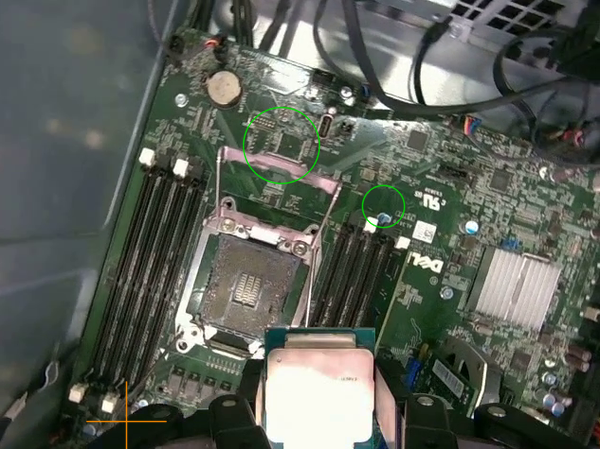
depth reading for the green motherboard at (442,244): 9 inches.
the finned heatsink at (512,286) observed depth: 9 inches.
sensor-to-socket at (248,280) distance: 9 inches.
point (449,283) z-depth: 10 inches.
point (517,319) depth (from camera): 9 inches.
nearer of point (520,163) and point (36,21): Point (36,21).
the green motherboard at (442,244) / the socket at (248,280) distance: 5 inches.
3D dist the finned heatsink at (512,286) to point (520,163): 3 inches.
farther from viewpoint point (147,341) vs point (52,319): Point (147,341).
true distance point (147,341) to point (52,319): 2 inches.
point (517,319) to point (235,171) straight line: 8 inches.
